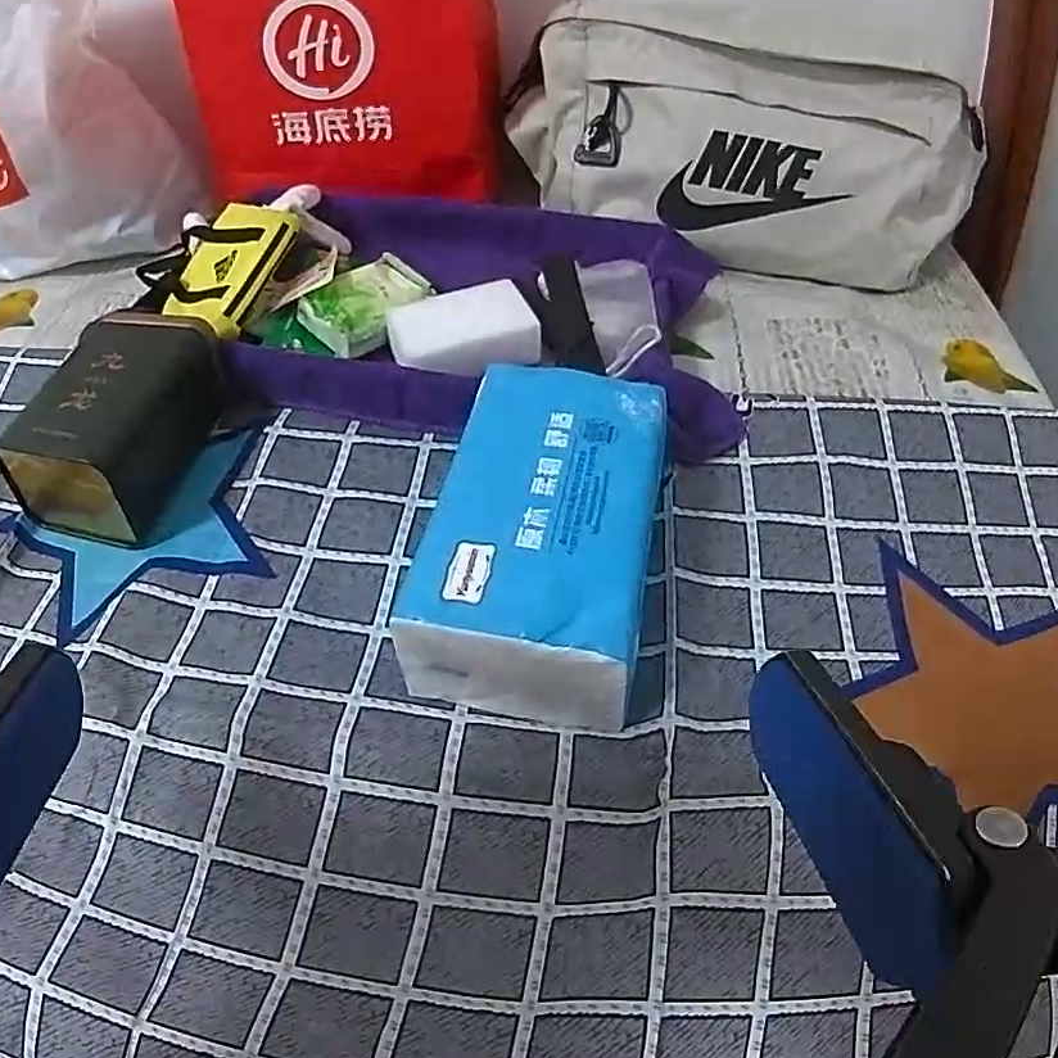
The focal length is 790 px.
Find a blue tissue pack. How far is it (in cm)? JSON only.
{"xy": [518, 609], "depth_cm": 27.4}
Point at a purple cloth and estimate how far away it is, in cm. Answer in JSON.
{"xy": [461, 244], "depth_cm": 57.5}
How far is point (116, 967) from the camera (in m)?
0.224
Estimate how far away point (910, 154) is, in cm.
46.8
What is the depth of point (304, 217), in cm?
55.2
